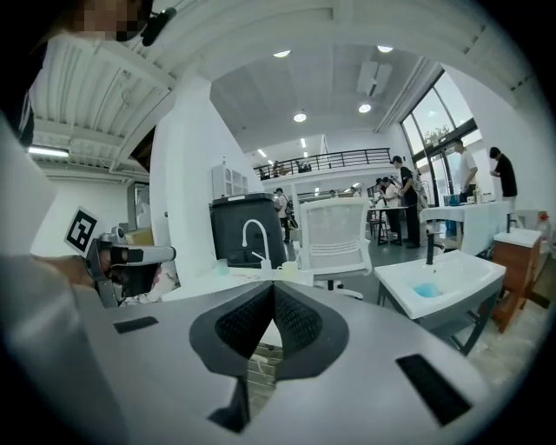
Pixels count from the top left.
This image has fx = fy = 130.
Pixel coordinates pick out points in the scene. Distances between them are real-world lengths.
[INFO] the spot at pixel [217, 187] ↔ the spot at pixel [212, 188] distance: 4.5 inches.
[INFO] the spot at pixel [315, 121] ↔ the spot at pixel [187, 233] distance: 256.9 inches.
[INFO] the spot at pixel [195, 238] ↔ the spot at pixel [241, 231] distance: 13.2 inches.
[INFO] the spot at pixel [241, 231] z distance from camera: 39.4 inches.
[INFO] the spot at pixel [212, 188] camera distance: 87.9 inches.
